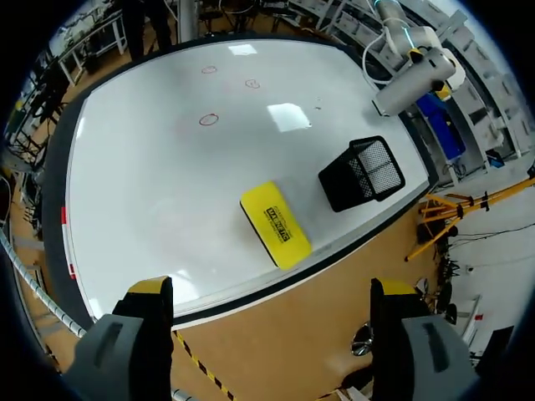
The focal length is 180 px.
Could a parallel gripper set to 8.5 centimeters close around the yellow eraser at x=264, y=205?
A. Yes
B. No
A.

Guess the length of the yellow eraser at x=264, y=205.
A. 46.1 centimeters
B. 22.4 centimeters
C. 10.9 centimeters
C.

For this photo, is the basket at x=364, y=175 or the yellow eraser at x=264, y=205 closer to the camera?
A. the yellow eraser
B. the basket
B.

